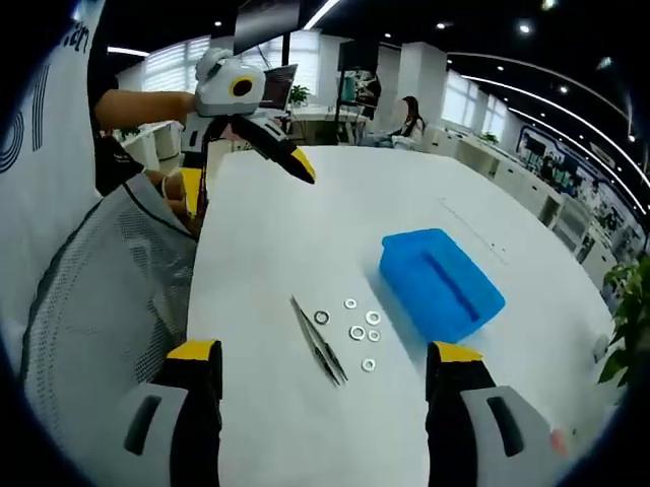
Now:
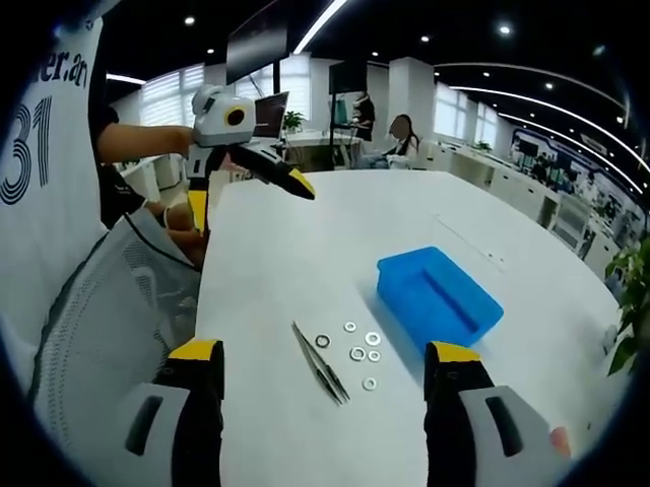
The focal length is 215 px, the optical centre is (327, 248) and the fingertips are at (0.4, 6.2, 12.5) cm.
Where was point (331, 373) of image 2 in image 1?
[329, 352]
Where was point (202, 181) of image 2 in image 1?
[198, 155]
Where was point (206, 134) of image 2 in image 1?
[208, 103]
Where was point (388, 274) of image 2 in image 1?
[392, 252]
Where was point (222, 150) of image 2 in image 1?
[224, 121]
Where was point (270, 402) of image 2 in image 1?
[267, 381]
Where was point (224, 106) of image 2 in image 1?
[231, 74]
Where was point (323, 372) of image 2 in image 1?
[322, 351]
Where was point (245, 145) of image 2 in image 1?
[248, 117]
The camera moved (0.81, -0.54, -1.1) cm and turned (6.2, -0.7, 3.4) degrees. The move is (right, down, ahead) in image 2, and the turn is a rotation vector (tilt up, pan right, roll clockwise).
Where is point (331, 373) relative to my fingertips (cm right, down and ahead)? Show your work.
Match in image 1: (329, 352)
Lens distortion: too large to triangulate
Depth ≈ 20.7 cm
Right of the camera ≈ 0.4 cm
Down from the camera ≈ 13.8 cm
Offset = (right, down, depth) − fingertips = (0.4, 13.8, 20.7) − (0.4, 6.2, 12.5) = (0.0, 7.6, 8.2) cm
Between the fingers? no
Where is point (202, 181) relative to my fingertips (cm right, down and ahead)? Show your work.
Match in image 1: (198, 155)
Lens distortion: too large to triangulate
Depth ≈ 19.4 cm
Right of the camera ≈ -13.4 cm
Down from the camera ≈ -7.2 cm
Offset = (right, down, depth) − fingertips = (-13.4, -7.2, 19.4) − (0.4, 6.2, 12.5) = (-13.8, -13.4, 6.9) cm
Between the fingers? no
